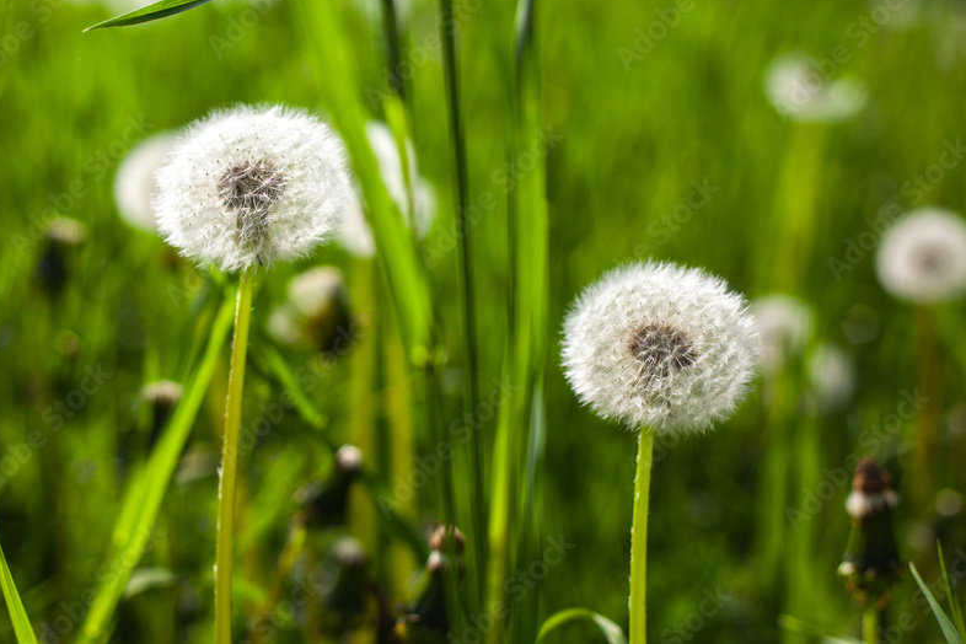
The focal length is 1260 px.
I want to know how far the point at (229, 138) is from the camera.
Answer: About 0.293 m
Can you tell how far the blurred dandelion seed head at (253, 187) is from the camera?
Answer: About 0.291 m
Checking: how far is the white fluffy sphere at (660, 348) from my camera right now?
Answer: About 0.283 m
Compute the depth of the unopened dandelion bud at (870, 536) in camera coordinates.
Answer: About 0.321 m
